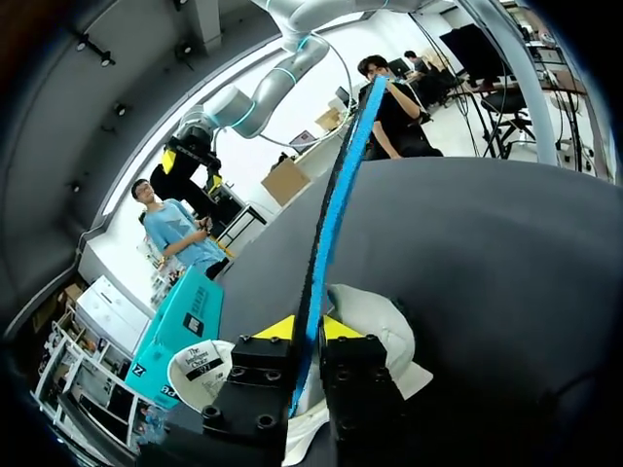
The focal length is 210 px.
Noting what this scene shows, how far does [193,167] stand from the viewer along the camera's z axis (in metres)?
0.371

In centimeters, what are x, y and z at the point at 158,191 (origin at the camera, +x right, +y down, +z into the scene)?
(-155.0, -48.1, 164.9)

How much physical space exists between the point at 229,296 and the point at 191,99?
116.75 inches

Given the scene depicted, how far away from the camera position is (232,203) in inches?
100.85

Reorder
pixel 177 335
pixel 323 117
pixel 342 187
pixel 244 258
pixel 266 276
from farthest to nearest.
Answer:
pixel 323 117 → pixel 244 258 → pixel 266 276 → pixel 177 335 → pixel 342 187

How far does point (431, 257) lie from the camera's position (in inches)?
8.92

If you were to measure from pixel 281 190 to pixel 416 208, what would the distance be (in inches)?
82.13

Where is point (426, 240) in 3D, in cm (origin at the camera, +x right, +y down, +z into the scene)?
(16.1, 0.4, 25.1)

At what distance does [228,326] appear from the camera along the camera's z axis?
18.46 inches

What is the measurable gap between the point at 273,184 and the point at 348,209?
1910 millimetres

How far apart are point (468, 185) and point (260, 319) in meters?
0.460

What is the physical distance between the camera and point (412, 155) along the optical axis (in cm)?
101.5

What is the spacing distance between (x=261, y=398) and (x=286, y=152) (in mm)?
3236

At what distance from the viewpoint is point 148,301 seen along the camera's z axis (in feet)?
8.458

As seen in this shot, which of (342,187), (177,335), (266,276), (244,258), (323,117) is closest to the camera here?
(342,187)

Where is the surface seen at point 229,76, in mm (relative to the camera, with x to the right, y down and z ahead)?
(-1199, -2412, 2181)

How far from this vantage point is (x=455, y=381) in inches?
4.29

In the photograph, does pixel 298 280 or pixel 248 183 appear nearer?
pixel 298 280

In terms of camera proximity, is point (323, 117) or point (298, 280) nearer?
point (298, 280)

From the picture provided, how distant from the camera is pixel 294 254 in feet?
1.671

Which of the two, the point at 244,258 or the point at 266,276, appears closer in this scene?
the point at 266,276

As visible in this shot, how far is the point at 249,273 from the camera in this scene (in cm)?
63.3

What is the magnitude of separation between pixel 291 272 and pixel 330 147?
291.8 cm
